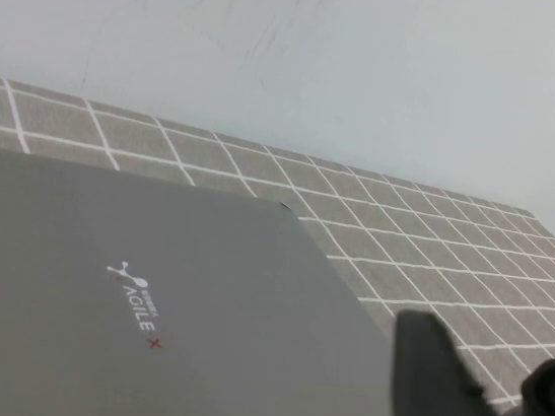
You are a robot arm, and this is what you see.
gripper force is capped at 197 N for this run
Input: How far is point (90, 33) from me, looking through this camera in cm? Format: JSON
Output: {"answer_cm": 38.9}
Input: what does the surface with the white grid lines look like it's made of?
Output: tiles with pale grout lines
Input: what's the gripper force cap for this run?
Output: 197 N
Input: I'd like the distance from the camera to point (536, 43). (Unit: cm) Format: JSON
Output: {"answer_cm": 56.0}
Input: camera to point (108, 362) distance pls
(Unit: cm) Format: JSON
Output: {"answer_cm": 22.7}
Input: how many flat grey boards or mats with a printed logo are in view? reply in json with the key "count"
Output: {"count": 1}
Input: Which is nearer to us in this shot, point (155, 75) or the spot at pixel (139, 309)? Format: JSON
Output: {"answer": "spot at pixel (139, 309)"}
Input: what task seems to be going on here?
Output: no clear task is visible, as the gripper isn't holding anything in view and there's just a plain grey surface in front of it.
